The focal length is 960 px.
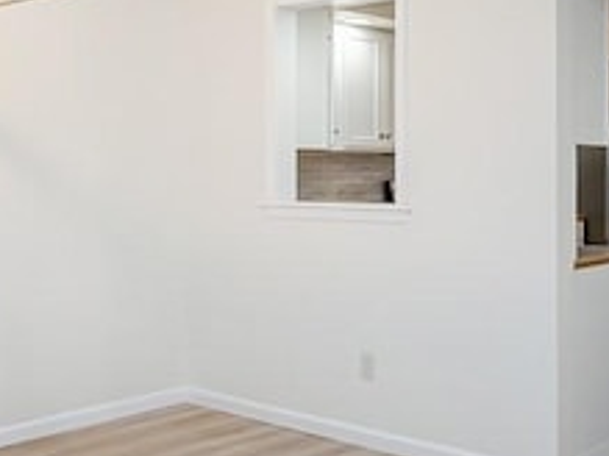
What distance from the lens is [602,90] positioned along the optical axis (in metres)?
3.99

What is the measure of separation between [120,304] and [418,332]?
5.68ft

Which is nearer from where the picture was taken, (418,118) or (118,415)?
(418,118)

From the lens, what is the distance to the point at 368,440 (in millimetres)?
4440

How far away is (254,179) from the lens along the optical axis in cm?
503

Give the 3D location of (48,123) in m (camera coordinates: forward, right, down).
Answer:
(4.89, -1.20, -0.50)

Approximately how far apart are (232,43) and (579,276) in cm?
229

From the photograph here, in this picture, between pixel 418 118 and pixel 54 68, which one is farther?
pixel 54 68

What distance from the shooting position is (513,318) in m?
3.83

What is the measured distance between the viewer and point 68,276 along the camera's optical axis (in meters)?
4.98

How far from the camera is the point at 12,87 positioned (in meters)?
4.75

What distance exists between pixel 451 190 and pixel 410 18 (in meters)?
0.78

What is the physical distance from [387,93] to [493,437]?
2.41 metres

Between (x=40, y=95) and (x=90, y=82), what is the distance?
0.28 m

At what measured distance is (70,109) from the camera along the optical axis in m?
4.96

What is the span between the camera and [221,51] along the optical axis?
519 centimetres

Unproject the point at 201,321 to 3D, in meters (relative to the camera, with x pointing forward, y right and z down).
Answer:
(5.38, -0.53, 0.50)

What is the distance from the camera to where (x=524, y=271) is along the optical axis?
3.78 m

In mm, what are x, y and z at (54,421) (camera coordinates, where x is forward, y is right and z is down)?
(4933, -1180, 937)

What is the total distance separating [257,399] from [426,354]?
1213mm
